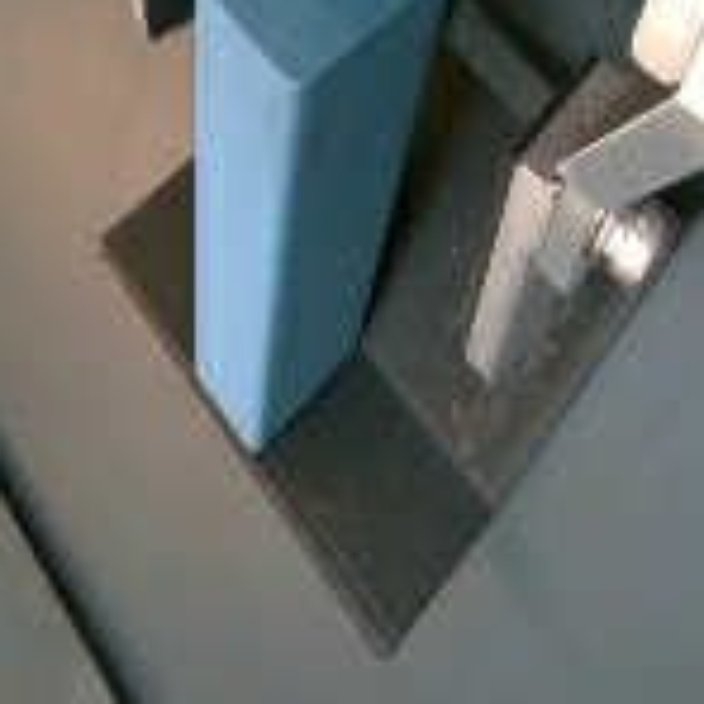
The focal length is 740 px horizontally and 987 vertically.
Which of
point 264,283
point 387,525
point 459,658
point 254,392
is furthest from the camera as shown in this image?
point 459,658

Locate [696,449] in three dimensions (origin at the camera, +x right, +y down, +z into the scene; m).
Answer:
(0.080, 0.017, 0.181)

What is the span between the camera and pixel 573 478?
19.6cm

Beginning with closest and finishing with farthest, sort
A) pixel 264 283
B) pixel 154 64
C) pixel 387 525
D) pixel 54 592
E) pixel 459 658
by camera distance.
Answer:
pixel 264 283, pixel 387 525, pixel 459 658, pixel 154 64, pixel 54 592

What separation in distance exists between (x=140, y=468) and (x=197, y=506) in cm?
2.8

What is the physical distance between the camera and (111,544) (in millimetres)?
281

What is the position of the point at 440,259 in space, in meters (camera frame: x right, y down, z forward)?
(0.023, -0.019, 0.197)

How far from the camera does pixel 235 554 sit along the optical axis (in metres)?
0.251

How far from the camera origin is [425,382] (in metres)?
0.203

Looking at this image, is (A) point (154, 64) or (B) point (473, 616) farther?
(A) point (154, 64)

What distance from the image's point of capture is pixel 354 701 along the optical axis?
236 mm

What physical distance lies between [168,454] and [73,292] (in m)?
0.062

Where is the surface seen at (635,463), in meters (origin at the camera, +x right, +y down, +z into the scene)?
(0.068, 0.020, 0.188)

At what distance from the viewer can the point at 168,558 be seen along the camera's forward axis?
267 mm

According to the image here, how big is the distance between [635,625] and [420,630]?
0.192ft

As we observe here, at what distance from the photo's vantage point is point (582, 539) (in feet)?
0.644

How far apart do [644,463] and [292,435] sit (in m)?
0.087

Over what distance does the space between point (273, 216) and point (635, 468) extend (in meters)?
0.108

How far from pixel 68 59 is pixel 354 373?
145 millimetres

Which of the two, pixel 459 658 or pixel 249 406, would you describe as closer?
pixel 249 406

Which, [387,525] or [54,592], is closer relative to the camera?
[387,525]

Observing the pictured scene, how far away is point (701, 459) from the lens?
181mm

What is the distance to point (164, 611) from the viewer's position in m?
0.271
